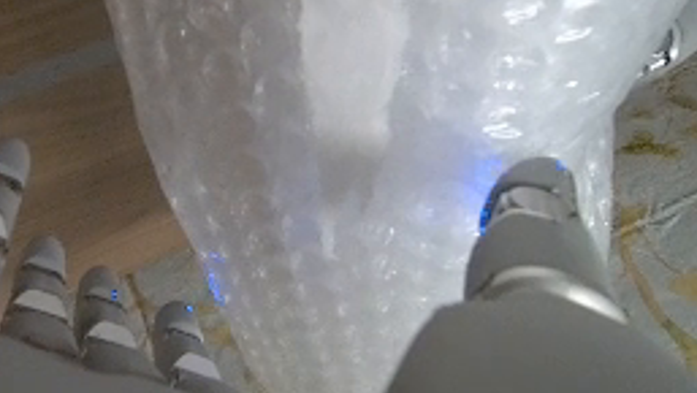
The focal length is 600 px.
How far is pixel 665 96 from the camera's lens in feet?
2.414

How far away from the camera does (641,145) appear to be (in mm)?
669

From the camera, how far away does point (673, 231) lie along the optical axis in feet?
1.952

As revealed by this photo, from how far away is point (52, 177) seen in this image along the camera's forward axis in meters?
0.388

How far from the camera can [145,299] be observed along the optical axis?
0.526 metres

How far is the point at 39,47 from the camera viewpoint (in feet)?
1.012
